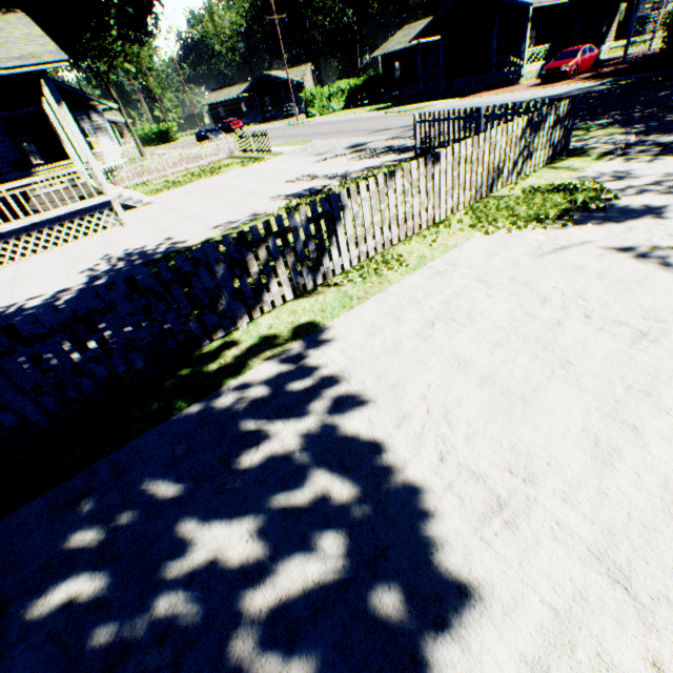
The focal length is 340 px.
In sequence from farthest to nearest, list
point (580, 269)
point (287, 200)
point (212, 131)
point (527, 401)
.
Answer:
point (212, 131), point (287, 200), point (580, 269), point (527, 401)

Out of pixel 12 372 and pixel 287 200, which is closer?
pixel 12 372

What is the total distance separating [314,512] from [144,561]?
1318 millimetres

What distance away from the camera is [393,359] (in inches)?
149

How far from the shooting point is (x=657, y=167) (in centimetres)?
693

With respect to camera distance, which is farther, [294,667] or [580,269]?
[580,269]

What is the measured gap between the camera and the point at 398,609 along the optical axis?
2.02 m

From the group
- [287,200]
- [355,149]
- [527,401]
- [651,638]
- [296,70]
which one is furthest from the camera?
[296,70]

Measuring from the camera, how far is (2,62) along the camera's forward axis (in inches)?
344

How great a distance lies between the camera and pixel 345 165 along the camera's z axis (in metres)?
13.4

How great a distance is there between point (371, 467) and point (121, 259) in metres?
9.07

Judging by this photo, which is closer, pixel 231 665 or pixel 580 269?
pixel 231 665

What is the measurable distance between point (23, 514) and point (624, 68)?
3442 cm

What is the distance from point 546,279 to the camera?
448 centimetres

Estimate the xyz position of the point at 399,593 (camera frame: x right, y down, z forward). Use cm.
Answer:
(39, 159, 208)

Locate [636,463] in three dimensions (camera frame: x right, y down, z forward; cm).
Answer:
(216, 91, 242)

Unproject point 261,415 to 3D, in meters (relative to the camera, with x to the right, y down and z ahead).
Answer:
(-0.78, 0.82, 3.47)

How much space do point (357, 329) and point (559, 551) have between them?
9.56 ft

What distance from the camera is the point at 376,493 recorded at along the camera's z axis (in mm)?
2600

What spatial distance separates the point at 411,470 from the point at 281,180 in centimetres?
1328

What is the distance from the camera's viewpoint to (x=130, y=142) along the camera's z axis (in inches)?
2571

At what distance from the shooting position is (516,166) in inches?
300

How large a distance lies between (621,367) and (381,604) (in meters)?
2.93
